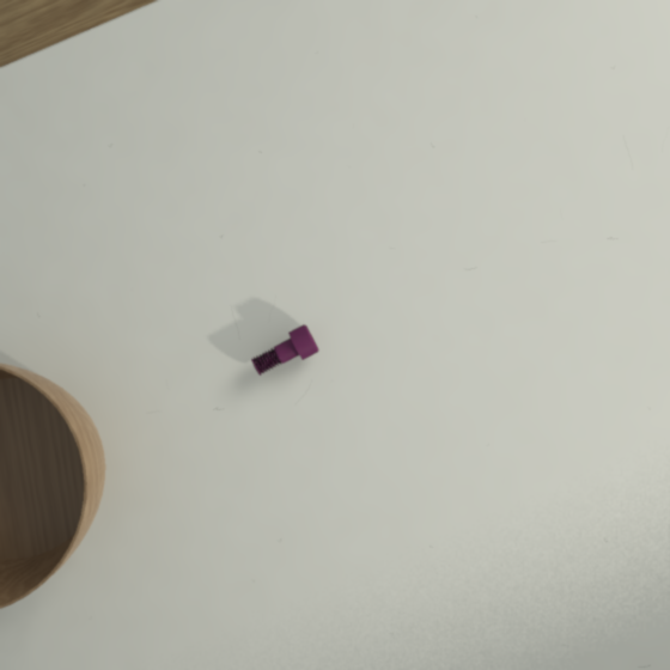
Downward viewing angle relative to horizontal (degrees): 89 degrees
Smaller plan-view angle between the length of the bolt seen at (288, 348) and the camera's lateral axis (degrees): 27 degrees
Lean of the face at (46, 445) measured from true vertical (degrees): 90 degrees
